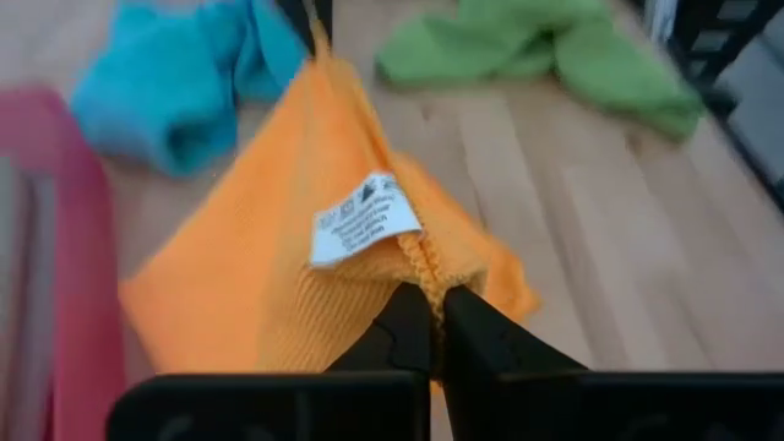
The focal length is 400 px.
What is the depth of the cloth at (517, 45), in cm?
33.9
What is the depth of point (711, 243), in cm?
28.3
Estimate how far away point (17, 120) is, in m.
0.222
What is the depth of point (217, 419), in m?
0.036
